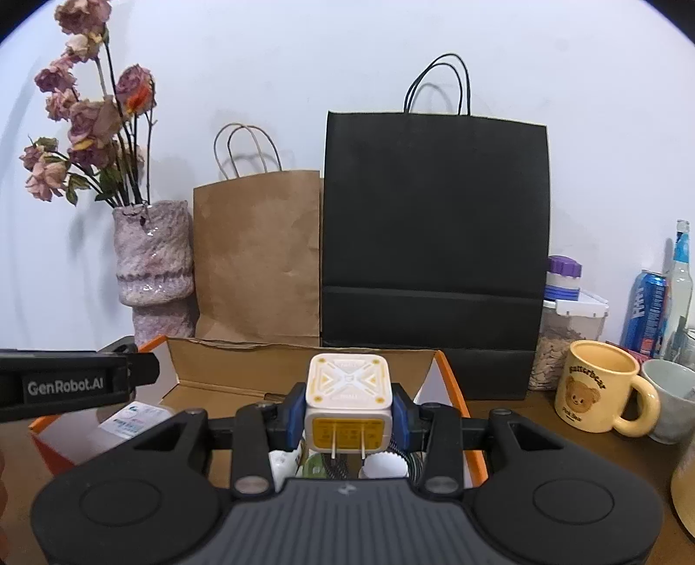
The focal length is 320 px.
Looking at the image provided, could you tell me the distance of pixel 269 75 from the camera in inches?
15.48

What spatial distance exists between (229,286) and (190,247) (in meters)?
0.107

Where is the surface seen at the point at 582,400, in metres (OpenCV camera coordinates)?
(0.253, 0.095, 0.274)

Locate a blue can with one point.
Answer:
[645, 313]

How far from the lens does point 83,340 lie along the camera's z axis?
2.041ft

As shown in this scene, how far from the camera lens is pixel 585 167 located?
36.1cm

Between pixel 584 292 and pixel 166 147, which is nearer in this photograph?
pixel 584 292

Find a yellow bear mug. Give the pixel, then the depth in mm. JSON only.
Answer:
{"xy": [600, 387], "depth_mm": 257}

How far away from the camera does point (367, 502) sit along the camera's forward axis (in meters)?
0.052

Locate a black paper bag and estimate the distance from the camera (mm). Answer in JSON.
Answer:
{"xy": [435, 226], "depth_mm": 325}

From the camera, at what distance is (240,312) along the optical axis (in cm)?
43.4

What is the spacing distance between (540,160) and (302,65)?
36.6 centimetres

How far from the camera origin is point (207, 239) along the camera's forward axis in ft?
1.430

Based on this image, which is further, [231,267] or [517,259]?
[231,267]

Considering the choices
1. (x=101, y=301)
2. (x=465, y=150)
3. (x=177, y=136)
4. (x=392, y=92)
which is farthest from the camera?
(x=101, y=301)

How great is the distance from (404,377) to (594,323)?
25.5 centimetres

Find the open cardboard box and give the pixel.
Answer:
[300, 370]

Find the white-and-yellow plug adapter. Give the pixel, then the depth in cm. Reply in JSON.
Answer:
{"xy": [349, 404], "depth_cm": 12.2}

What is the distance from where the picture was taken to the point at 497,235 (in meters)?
0.313

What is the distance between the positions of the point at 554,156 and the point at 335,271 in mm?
371

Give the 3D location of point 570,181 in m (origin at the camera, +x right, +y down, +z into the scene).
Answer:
(0.335, -0.199, 0.374)

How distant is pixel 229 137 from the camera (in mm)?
431
